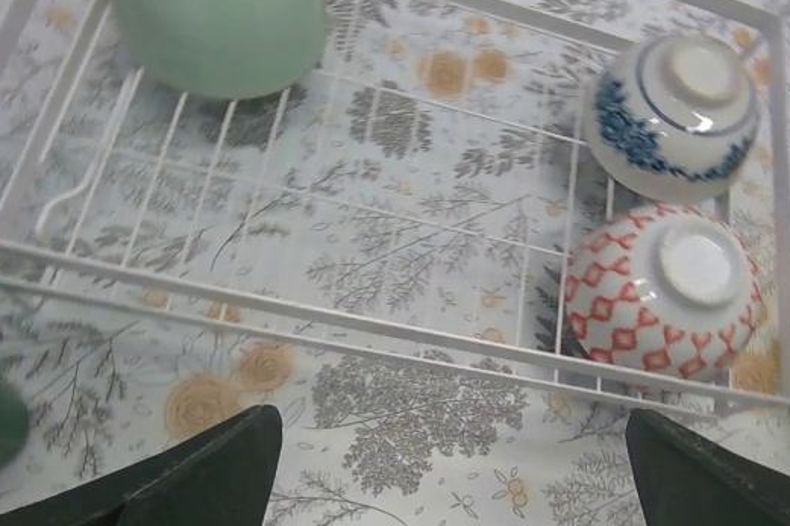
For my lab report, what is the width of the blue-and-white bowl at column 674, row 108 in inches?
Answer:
About 4.1in.
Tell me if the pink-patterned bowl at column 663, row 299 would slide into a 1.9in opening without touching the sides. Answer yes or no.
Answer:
no
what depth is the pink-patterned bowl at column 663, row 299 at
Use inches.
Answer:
I'd estimate 12.2in.
